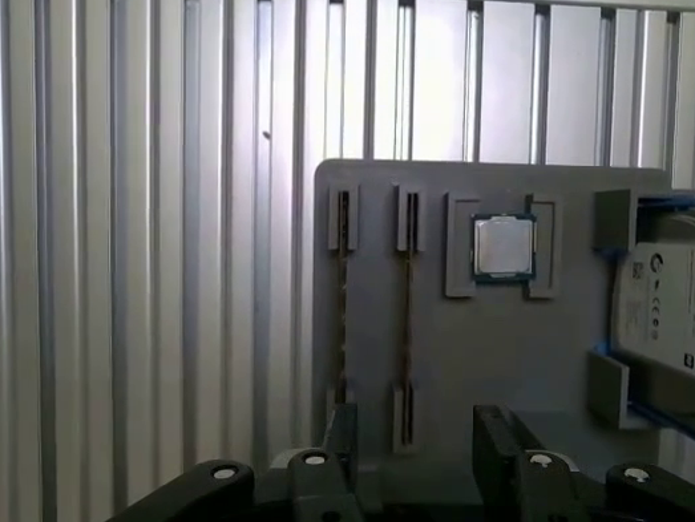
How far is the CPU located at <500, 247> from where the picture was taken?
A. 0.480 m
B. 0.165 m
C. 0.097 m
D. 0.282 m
D. 0.282 m
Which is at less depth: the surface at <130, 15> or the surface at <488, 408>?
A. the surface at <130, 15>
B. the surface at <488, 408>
B. the surface at <488, 408>
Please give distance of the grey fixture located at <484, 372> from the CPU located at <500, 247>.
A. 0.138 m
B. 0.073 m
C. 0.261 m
B. 0.073 m
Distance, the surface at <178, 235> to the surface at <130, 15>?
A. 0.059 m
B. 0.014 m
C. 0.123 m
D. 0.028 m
C. 0.123 m
